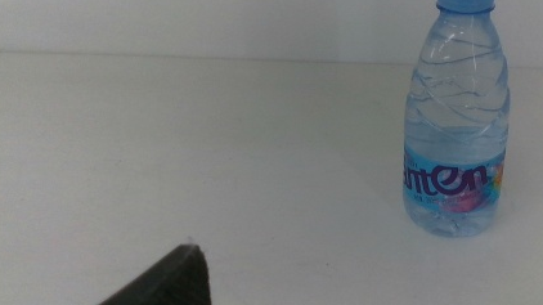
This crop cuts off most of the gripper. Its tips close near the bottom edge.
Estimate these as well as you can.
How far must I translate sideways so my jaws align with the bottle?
Right: 5.3 cm
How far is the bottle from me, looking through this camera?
About 33.9 cm
